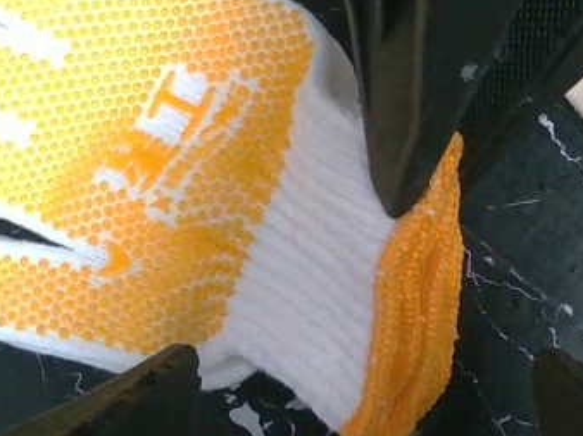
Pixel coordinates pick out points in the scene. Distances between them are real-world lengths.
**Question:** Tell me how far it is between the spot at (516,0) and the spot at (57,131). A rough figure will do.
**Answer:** Around 163 millimeters, point to point.

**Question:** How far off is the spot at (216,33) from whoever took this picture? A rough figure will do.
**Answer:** 211 millimeters or so.

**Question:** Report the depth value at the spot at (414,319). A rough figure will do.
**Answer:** Roughly 149 millimeters.

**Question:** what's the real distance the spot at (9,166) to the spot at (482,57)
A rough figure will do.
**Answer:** Around 169 millimeters, point to point.

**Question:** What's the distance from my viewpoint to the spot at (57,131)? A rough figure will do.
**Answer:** The depth is 226 millimeters.

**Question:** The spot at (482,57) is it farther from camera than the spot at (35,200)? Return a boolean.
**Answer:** False

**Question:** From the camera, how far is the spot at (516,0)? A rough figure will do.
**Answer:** It's about 103 millimeters away.

